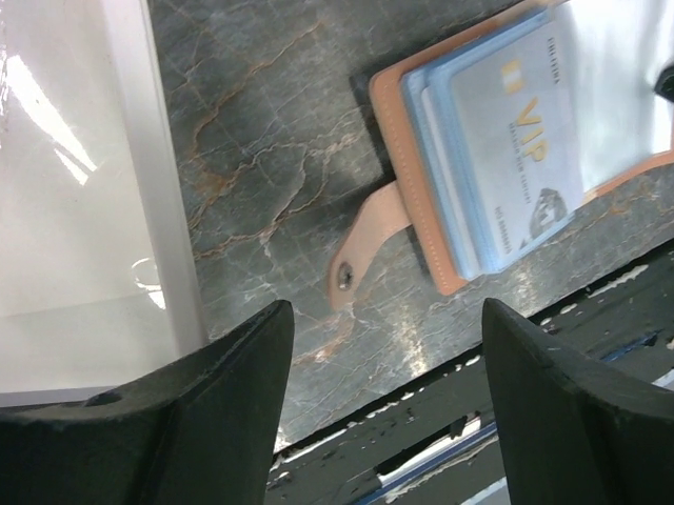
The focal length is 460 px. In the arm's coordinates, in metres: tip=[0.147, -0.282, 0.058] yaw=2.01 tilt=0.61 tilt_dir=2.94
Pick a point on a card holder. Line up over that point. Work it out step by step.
Card holder: at (401, 205)
Going straight down, the gripper lands at: (339, 253)
Offset right in the image ≈ 0.027 m
Offset up in the image ≈ 0.018 m
Image right, in the arm's axes = (cos(yaw), sin(yaw)) = (cos(2.01), sin(2.01)) = (-0.425, 0.905)
Image up, in the arm's axes = (-sin(yaw), cos(yaw)) = (-0.905, -0.425)
Move = offset right × image right + offset up × image up = 0.027 × (-0.425, 0.905) + 0.018 × (-0.905, -0.425) = (-0.028, 0.017) m
Goal = tip + move = (0.147, -0.282) + (-0.028, 0.017) = (0.119, -0.265) m
Distance to move = √((-0.028)² + 0.017²) = 0.033 m
Lined up before the move (within 0.02 m)? 0.033 ≥ 0.02, so no
